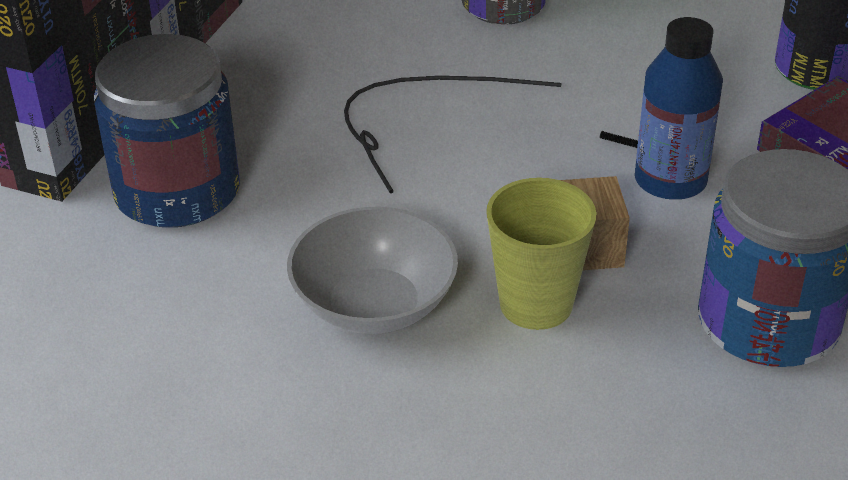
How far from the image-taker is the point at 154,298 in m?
0.930

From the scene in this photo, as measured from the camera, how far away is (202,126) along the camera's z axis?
93.3cm

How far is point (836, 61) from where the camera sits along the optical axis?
42.18 inches

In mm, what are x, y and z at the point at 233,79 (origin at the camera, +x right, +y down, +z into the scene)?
(-148, -125, 1114)

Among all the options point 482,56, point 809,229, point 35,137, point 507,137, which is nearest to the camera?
point 809,229

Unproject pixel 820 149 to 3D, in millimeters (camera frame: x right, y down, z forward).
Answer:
(275, -63, 996)

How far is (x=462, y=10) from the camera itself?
3.888 ft

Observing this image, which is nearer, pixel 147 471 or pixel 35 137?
pixel 147 471

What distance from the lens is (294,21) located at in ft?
3.857

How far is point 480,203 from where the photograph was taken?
0.998 m

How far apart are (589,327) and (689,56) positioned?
189 mm

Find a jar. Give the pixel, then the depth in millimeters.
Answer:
(167,130), 922 millimeters

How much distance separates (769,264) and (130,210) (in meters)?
0.427

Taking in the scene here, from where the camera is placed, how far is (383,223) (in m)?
0.942

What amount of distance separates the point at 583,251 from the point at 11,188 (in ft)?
1.370

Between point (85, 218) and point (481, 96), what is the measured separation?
310 mm

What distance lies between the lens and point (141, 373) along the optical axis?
0.880m

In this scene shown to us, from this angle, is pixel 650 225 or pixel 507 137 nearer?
pixel 650 225
